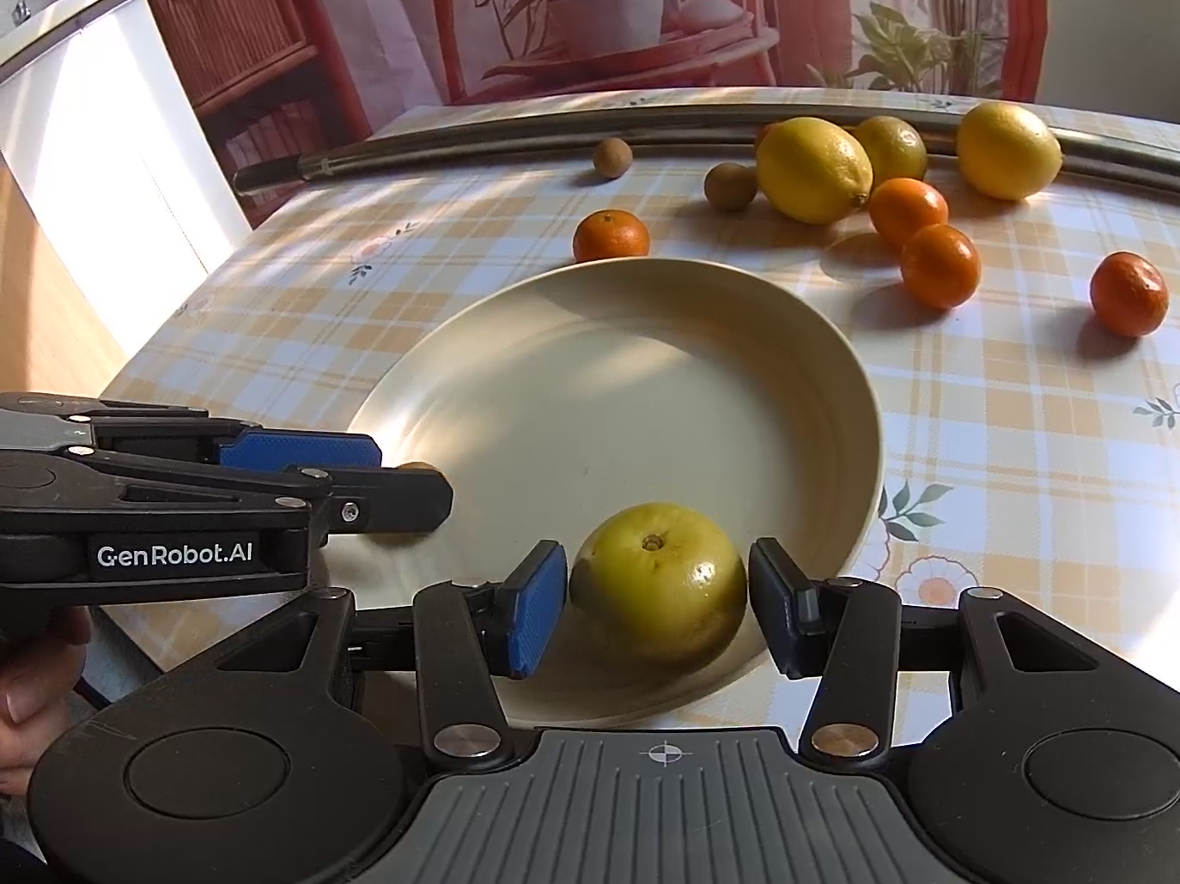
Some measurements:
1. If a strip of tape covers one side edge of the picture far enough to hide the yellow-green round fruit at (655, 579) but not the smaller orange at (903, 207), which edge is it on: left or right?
Left.
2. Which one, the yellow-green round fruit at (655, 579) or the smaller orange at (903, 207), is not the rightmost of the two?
The yellow-green round fruit.
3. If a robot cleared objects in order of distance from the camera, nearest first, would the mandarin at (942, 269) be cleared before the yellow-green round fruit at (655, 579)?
No.
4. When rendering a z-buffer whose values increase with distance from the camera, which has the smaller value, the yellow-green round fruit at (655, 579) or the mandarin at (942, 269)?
The yellow-green round fruit.
